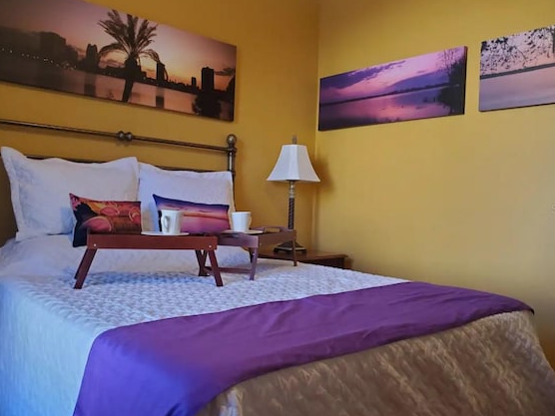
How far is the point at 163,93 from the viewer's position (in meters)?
2.83

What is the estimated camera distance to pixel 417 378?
126 cm

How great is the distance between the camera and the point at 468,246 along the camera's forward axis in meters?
2.78

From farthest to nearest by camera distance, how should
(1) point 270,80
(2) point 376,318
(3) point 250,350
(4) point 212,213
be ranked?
(1) point 270,80 → (4) point 212,213 → (2) point 376,318 → (3) point 250,350

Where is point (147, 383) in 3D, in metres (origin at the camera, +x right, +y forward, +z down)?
(-0.25, 0.96, 0.34)

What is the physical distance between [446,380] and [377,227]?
1964 mm

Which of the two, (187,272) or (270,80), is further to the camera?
(270,80)

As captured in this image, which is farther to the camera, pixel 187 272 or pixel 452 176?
pixel 452 176

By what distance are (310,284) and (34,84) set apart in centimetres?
163

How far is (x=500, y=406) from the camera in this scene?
4.84 ft

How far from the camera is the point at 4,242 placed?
231cm

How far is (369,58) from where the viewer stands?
3.32 m

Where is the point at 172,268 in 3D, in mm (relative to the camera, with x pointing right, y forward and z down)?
(-452, 2121, 261)

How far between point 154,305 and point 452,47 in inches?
91.8

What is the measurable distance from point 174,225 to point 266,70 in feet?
5.94

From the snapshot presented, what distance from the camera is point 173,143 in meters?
2.87

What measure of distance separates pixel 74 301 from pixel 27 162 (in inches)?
38.1

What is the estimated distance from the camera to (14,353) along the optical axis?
4.97 feet

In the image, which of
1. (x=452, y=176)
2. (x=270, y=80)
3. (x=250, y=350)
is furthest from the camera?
(x=270, y=80)

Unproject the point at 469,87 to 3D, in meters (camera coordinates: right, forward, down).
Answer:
(1.09, 2.79, -0.69)

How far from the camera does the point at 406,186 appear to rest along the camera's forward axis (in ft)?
10.1

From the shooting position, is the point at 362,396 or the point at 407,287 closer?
the point at 362,396

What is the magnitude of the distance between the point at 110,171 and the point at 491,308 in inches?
68.3
